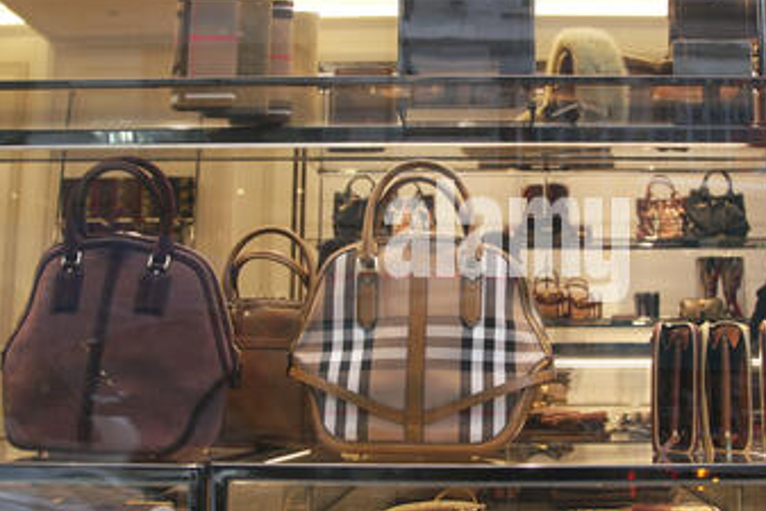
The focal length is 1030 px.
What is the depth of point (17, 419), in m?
1.313
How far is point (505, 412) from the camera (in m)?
1.321
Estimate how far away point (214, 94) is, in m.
1.330
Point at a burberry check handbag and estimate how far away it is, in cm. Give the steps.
Pixel: (419, 341)
Edges: (403, 164), (433, 457)
Size in pixels = √((433 − 403)² + (457 − 164)²) = 295 px
True size ≈ 38.3 cm
Depth = focal length × true size ÷ size in pixels = 1030 × 38.3 ÷ 295 = 133.7 cm
